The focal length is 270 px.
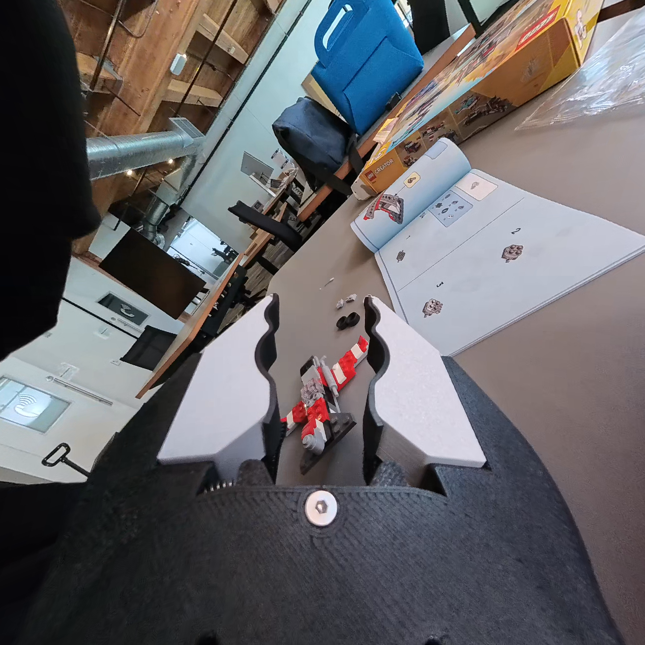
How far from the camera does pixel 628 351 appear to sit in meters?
0.108

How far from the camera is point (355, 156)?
951 mm

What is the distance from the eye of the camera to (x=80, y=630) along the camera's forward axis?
0.122 ft

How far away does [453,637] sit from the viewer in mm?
38

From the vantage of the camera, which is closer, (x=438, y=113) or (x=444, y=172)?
(x=444, y=172)

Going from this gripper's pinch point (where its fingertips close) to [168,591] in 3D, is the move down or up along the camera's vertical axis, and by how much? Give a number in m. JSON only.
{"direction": "down", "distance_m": 0.055}

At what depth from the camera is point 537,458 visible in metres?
0.064

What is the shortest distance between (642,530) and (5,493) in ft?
1.184

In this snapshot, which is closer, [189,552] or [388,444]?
[189,552]

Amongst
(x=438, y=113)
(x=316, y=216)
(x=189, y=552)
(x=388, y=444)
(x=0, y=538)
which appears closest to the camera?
(x=189, y=552)

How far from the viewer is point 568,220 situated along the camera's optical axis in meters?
0.162

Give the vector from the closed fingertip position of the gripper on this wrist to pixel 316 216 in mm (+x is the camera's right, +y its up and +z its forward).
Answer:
(-33, 614, 1447)

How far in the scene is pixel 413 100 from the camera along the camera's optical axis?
0.460 m

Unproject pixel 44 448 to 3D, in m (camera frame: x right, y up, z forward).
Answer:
(-3.370, -1.525, 3.281)

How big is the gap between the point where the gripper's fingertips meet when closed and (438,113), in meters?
0.320

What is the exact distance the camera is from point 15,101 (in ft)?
0.364

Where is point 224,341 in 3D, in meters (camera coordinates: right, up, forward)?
(-0.035, -0.007, 0.098)

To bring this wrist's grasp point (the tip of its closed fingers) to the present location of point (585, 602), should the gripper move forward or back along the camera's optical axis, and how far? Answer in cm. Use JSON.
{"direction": "back", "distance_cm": 10.9}

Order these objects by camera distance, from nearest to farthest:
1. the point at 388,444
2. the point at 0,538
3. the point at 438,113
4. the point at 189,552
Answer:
the point at 189,552, the point at 388,444, the point at 0,538, the point at 438,113

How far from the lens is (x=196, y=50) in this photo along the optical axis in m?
4.459

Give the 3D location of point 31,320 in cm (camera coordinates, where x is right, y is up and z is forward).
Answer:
(-17.8, 0.1, 16.5)

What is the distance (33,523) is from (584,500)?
1.081ft

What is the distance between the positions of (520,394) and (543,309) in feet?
0.161

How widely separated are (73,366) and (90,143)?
120.22 inches

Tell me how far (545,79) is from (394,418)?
1.212 feet

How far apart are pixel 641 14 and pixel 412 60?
2.956 ft

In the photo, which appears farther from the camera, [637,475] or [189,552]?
[637,475]
